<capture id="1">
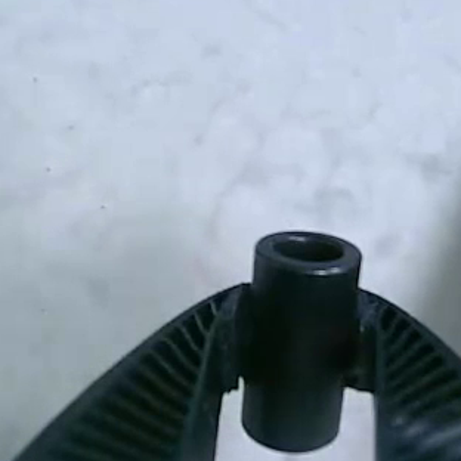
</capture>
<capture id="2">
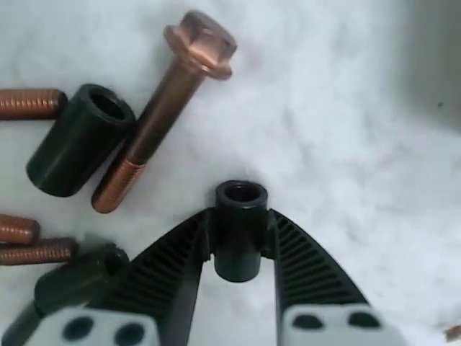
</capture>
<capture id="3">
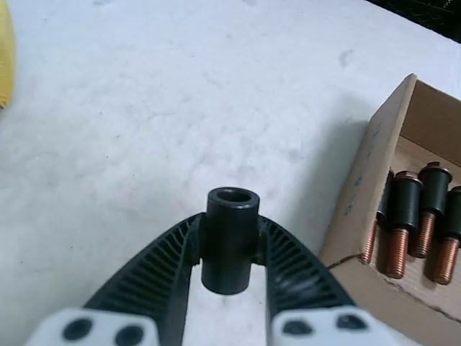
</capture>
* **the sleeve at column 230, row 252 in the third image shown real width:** 0.8 inches.
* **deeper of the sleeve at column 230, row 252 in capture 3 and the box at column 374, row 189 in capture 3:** The box.
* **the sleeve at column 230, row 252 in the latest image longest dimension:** 1.7 inches.
